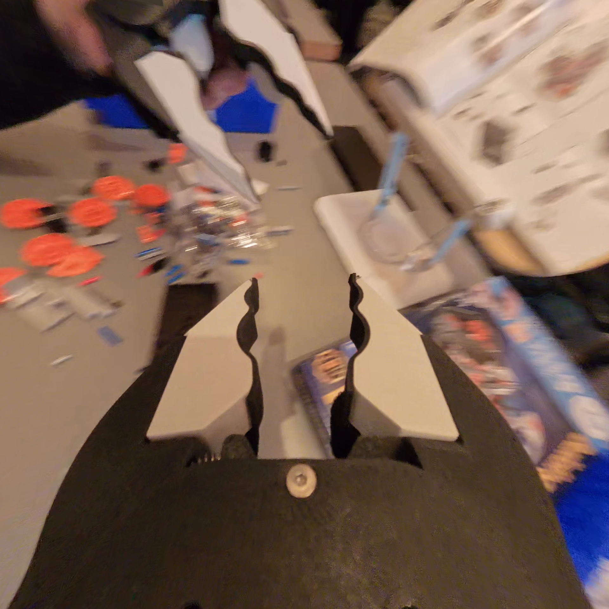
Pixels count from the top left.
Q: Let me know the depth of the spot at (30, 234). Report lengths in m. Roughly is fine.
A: Around 0.29 m
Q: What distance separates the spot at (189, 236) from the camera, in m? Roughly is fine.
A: Around 0.34 m
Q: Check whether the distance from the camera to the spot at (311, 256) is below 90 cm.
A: Yes
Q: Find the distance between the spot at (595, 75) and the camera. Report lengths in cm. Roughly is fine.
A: Around 20 cm
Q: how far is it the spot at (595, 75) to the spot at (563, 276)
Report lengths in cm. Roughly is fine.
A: Around 109 cm
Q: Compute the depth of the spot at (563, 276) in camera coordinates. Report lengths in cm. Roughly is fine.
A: Around 98 cm
